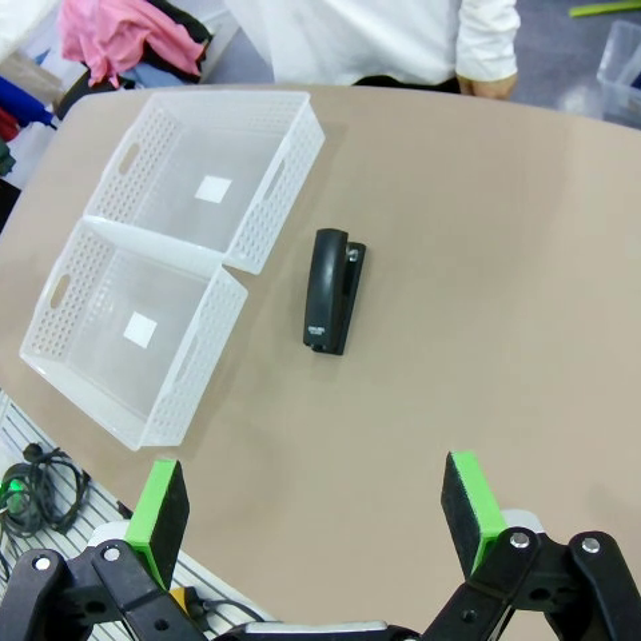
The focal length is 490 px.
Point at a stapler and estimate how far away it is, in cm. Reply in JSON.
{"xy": [330, 289], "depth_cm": 44.7}
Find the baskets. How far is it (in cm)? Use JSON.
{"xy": [95, 362], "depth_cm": 62.7}
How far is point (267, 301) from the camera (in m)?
0.532
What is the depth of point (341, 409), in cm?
45.9
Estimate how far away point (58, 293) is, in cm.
63.5
